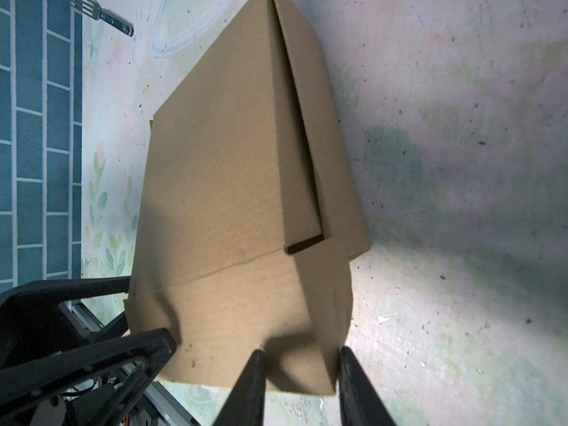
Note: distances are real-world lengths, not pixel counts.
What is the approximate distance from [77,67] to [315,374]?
768 mm

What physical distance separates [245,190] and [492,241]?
12.8 cm

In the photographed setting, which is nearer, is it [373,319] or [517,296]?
[517,296]

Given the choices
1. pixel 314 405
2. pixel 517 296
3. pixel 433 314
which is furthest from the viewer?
pixel 314 405

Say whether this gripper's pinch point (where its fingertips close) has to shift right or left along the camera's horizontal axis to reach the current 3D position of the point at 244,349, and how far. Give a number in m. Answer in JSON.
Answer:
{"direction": "left", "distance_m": 0.021}

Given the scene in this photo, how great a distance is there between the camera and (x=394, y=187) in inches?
5.83

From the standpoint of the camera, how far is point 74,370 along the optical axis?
10.2 cm

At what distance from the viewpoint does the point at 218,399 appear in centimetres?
25.4

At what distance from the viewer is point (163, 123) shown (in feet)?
0.645

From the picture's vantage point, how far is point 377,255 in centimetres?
15.4

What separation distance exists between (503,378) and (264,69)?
19.1 centimetres

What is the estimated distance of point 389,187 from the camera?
5.90 inches

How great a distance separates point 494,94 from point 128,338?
0.701 ft

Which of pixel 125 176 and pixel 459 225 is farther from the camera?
pixel 125 176

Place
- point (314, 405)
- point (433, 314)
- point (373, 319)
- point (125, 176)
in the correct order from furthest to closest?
point (125, 176) → point (314, 405) → point (373, 319) → point (433, 314)

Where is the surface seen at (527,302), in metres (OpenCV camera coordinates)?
(0.120, 0.041, 0.109)

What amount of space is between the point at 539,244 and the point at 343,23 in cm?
17.2

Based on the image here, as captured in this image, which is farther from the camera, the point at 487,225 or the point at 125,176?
the point at 125,176

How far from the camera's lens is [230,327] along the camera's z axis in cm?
10.4

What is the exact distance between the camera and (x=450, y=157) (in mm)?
130

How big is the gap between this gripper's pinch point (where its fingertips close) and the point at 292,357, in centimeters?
0.8

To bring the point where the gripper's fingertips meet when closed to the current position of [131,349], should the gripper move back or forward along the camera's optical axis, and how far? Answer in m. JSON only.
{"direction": "forward", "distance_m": 0.023}

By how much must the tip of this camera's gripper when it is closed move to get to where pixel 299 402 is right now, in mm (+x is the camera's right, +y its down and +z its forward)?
(8, 91, 98)

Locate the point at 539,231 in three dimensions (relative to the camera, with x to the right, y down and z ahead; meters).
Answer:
(0.122, 0.008, 0.107)

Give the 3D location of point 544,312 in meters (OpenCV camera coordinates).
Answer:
(0.124, 0.044, 0.105)

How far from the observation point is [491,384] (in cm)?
11.6

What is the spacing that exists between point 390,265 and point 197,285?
4.48 inches
